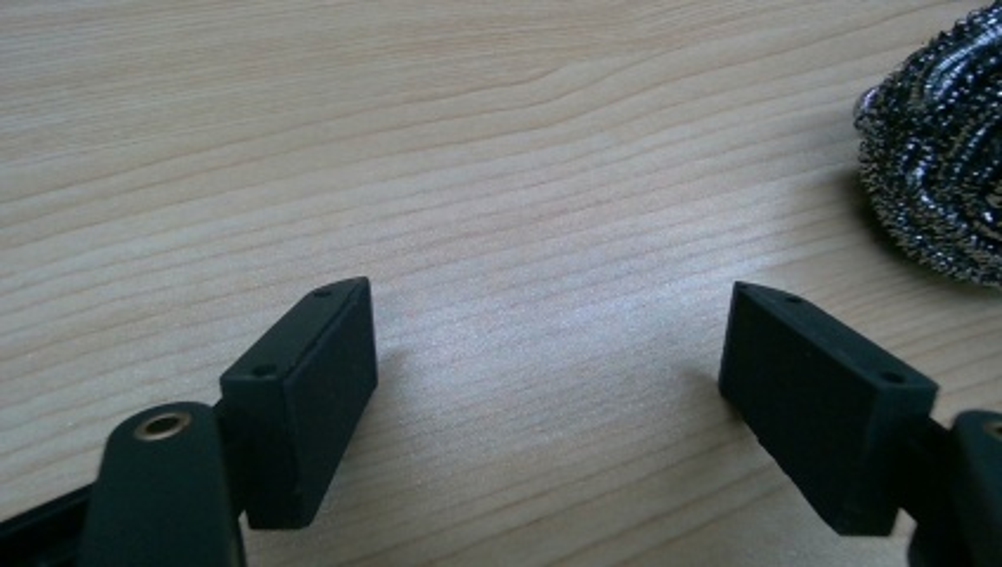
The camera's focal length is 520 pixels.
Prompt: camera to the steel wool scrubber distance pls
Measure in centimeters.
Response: 10

